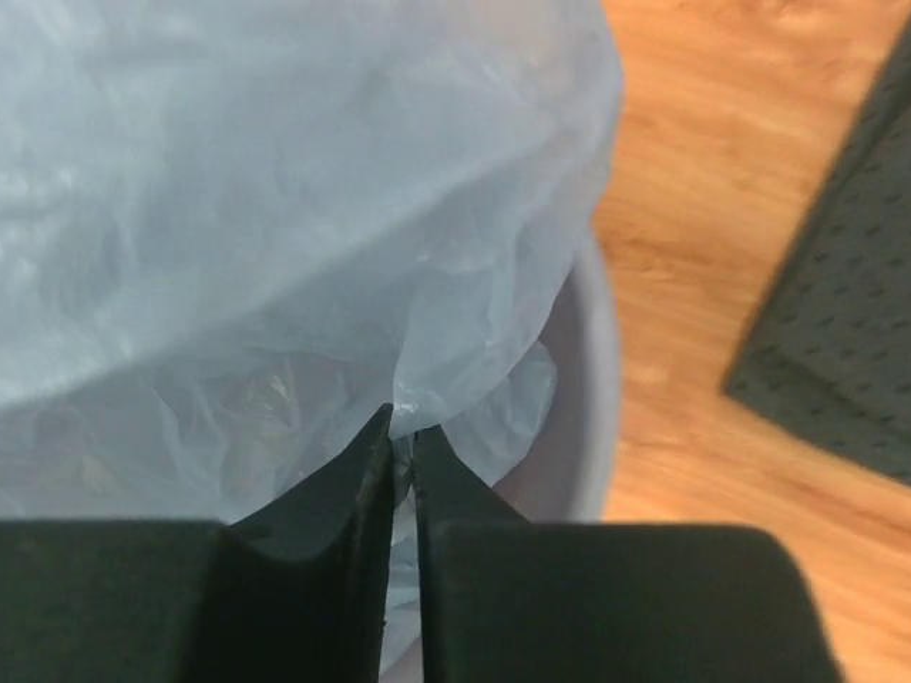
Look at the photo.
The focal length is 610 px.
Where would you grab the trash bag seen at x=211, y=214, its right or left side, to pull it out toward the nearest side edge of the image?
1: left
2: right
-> 1
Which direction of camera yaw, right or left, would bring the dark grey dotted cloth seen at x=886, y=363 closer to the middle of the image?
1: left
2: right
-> 2
